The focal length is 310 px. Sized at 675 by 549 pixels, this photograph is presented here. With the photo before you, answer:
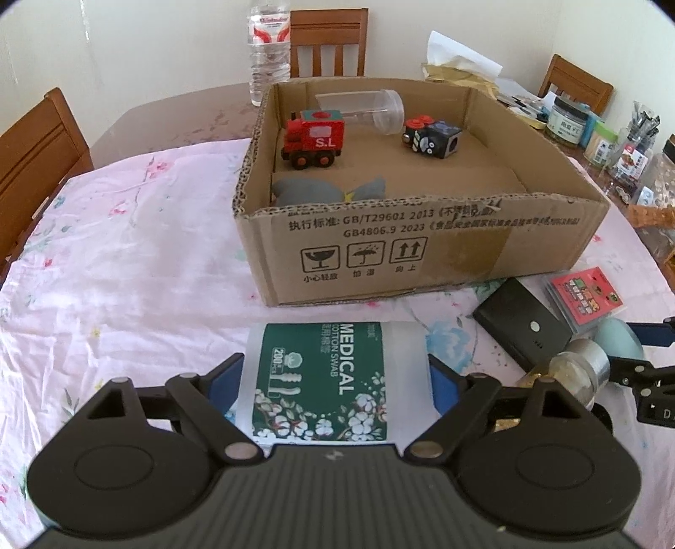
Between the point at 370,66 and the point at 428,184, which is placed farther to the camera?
the point at 370,66

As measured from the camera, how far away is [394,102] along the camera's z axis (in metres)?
0.280

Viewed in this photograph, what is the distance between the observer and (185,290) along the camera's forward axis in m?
0.200

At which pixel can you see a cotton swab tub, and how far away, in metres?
[329,380], 0.123 metres

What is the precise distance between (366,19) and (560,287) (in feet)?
3.799

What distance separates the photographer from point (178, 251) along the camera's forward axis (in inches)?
8.73

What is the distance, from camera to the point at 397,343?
0.132 m

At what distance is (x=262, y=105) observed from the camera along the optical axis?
0.239 meters

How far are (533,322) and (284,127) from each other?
1.038 feet

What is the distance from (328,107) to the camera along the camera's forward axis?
27.2 cm

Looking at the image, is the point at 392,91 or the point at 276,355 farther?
the point at 392,91

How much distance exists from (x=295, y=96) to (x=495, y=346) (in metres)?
0.311

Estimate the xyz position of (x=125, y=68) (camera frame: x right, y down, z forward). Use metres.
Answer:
(-0.834, -0.859, 0.825)

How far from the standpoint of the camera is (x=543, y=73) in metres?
1.019

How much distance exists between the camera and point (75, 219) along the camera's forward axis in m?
0.252

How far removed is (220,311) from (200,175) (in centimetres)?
17.0

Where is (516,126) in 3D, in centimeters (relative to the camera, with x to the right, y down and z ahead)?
(18.4, -15.8, 24.8)
